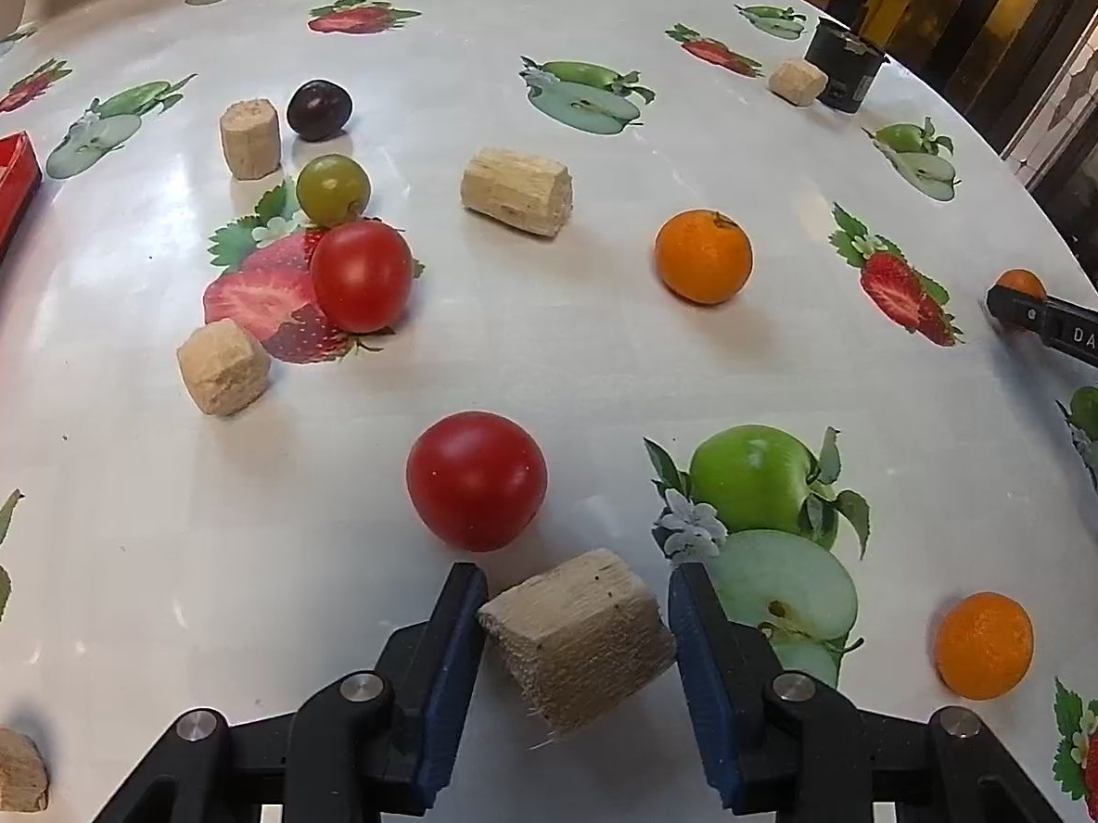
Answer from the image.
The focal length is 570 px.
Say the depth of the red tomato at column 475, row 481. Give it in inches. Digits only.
4.7

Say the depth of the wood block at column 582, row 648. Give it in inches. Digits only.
4.0

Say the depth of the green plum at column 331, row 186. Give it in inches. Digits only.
6.6

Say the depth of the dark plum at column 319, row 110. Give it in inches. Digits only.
7.6

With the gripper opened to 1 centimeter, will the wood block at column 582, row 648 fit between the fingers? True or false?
false

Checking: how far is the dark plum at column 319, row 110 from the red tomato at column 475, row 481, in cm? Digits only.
18.3

